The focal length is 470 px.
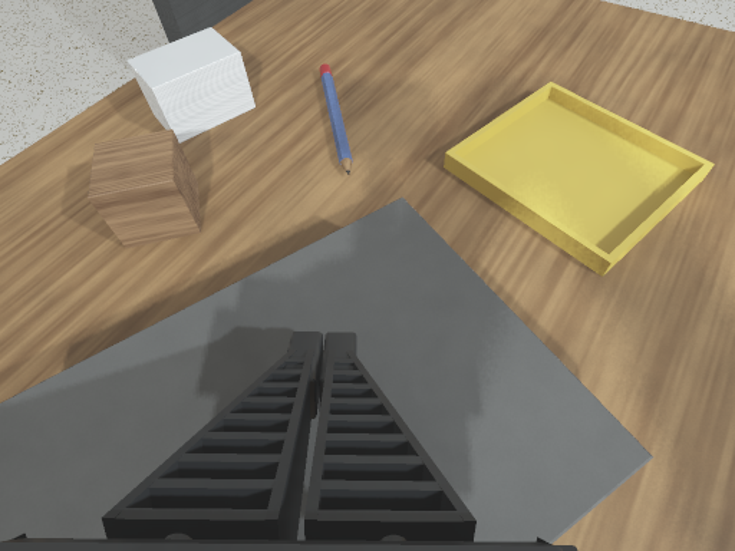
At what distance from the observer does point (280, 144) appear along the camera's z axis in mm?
322

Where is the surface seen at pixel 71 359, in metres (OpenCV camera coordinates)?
(-0.149, 0.042, 0.236)

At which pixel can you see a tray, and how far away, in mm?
[577,174], 289 mm

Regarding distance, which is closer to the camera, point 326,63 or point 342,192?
point 342,192

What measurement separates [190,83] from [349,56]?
0.447 feet

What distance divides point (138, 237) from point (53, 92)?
68.09 inches

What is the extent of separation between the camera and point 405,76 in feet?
1.181

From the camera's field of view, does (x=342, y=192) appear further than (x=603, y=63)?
No

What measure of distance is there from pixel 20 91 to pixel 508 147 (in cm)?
190.8

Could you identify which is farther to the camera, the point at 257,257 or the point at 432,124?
the point at 432,124

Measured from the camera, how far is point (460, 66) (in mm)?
364

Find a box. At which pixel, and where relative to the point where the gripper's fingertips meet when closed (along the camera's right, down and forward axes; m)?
(408, 340), offset (0.030, 0.000, 0.022)

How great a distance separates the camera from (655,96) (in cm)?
33.3

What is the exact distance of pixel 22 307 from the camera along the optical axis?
0.836ft

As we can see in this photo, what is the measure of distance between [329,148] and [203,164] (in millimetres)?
85

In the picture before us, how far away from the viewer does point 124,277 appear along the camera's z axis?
263 mm

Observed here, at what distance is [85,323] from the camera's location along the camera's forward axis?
247mm

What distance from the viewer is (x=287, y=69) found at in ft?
1.222

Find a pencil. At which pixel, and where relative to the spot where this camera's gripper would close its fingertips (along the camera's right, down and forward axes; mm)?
(336, 118), offset (-7, -133, 163)

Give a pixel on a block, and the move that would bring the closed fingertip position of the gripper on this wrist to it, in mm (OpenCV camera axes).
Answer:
(194, 83), offset (-98, -150, 147)

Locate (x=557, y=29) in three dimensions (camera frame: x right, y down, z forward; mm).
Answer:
(158, -204, 388)
